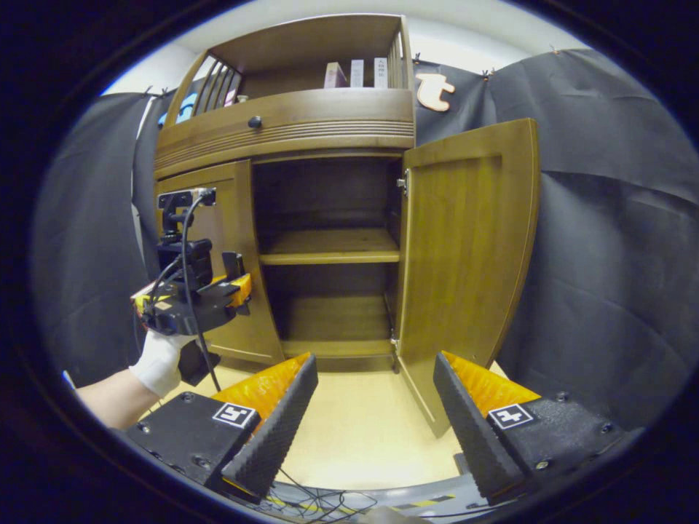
distance camera the spot at pixel column 316, row 426
About 40.2cm.

What's the spatial distance between the spot at pixel column 547, row 306 and the spot at pixel column 573, row 247?
About 28.2cm.

Pick the nearer of the spot at pixel column 573, row 247 and the spot at pixel column 544, row 257.
The spot at pixel column 573, row 247.

Need depth of the spot at pixel column 274, row 332 from the camera.
About 44.5cm.

I'm trying to tell which is farther from the camera, the spot at pixel column 370, row 408 or the spot at pixel column 510, row 278.
The spot at pixel column 370, row 408.

How much distance separates the camera from the spot at pixel column 547, row 306?
About 62.1cm.

